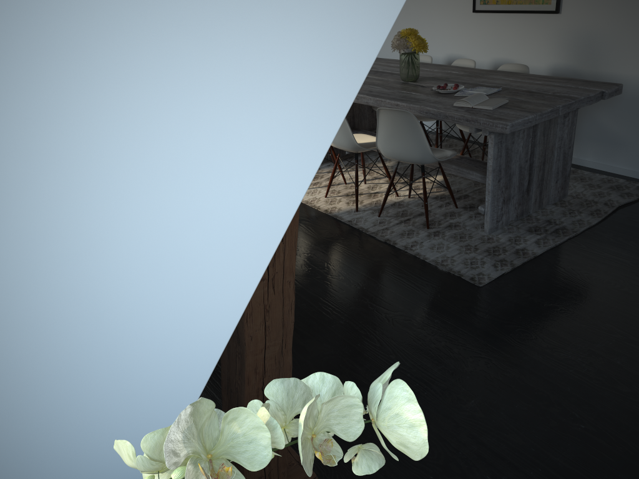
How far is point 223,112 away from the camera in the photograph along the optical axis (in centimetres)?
59

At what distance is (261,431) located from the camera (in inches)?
11.5

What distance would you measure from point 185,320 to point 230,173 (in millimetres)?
179

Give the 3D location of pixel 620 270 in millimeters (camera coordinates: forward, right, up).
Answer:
(2970, 1616, -169)

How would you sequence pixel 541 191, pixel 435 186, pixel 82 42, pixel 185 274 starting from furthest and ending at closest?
pixel 435 186 → pixel 541 191 → pixel 185 274 → pixel 82 42

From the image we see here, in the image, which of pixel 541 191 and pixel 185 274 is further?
pixel 541 191

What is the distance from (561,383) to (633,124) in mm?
2580

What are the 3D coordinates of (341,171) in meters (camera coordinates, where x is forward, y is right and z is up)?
(4.43, 0.18, 0.55)

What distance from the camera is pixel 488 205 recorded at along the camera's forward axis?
3.38 m

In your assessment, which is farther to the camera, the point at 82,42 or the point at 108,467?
the point at 108,467

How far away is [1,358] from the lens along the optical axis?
21.1 inches

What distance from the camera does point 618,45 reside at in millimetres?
3897

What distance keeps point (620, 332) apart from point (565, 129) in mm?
1582

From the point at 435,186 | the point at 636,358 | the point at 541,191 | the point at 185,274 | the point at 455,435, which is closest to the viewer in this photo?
the point at 185,274

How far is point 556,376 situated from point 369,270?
1.20 meters

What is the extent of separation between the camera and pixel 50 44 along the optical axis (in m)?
0.47

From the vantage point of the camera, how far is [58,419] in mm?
590

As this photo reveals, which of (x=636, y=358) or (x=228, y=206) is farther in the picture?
(x=636, y=358)

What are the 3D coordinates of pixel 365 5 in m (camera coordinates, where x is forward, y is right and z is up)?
(0.65, 0.05, 0.28)

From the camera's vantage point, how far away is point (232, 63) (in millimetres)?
578

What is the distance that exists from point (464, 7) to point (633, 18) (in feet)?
4.83

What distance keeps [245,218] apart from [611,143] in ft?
13.9

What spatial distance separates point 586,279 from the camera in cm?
293
